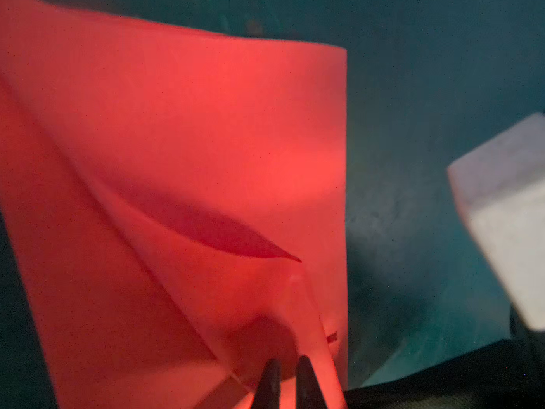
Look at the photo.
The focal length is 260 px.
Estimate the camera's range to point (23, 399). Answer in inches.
2.6 inches from the camera.
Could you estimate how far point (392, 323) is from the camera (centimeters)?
13.2 centimeters or so.
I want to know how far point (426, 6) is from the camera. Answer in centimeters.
Looks like 11.3 centimeters.
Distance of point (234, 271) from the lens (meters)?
0.083 meters.
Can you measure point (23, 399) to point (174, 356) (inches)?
Estimated: 1.3 inches.
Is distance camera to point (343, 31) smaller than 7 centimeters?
No.
